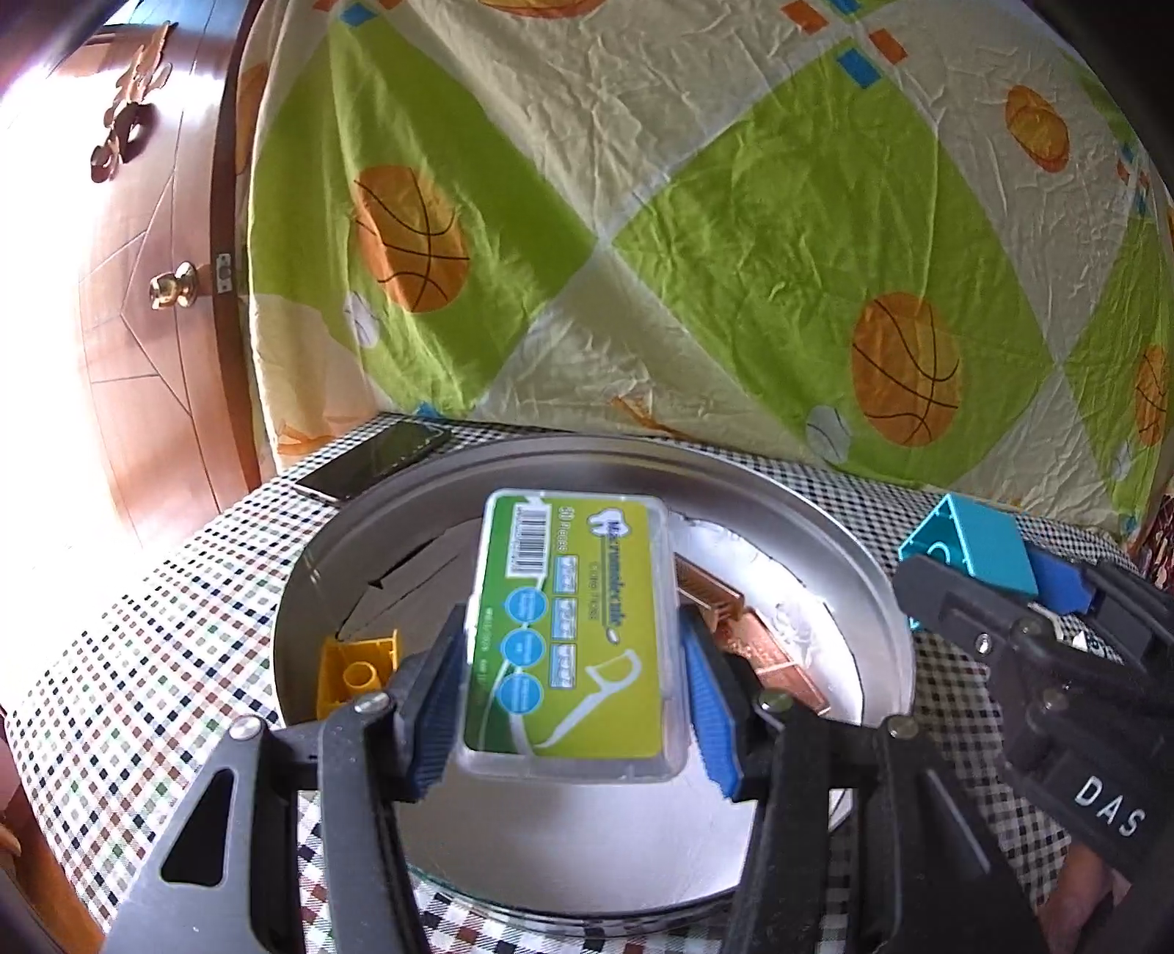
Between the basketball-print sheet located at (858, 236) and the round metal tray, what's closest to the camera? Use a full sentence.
The nearer to the camera, of the basketball-print sheet and the round metal tray, is the round metal tray.
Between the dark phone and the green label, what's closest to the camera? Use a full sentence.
The nearer to the camera, of the dark phone and the green label, is the green label.
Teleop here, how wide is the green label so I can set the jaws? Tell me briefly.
The green label measures 4.2 centimeters across.
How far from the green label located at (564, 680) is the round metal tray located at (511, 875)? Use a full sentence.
The actual distance between the round metal tray located at (511, 875) and the green label located at (564, 680) is close to 9.5 centimeters.
